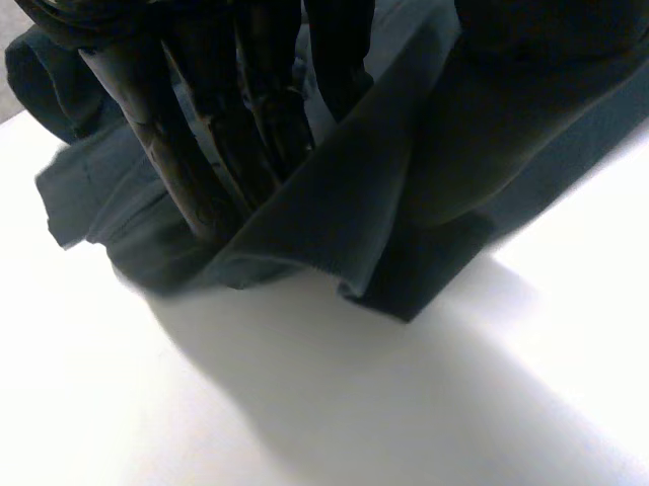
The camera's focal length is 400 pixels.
(1) Which one is closer to the lens, the spot at x=2, y=124 or the spot at x=12, y=152, in this image?
Solution: The spot at x=12, y=152.
(2) Can you estimate how far the spot at x=12, y=152 is from the spot at x=2, y=124?
Solution: 22 centimeters.
